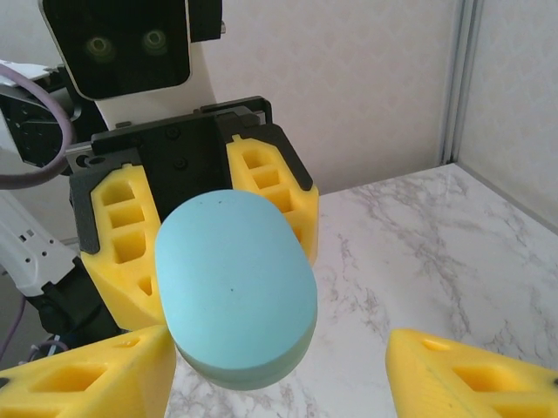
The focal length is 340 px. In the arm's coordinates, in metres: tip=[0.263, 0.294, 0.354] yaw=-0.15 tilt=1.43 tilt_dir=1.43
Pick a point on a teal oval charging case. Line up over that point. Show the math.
Teal oval charging case: at (239, 293)
Spot straight below the gripper: (284, 338)
Error right in the image ≈ -0.009 m
Error up in the image ≈ 0.001 m
Image right, in the arm's axes = (cos(yaw), sin(yaw)) = (cos(-0.15), sin(-0.15)) = (0.989, -0.149)
Image up, in the arm's axes = (-sin(yaw), cos(yaw)) = (0.149, 0.989)
Move = error right × image right + error up × image up = -0.009 × (0.989, -0.149) + 0.001 × (0.149, 0.989) = (-0.009, 0.002) m
Goal = tip + move = (0.263, 0.294) + (-0.009, 0.002) = (0.254, 0.296) m
Length of the move = √((-0.009)² + 0.002²) = 0.009 m
Lined up before moving (within 0.02 m)? 0.009 < 0.02, so yes
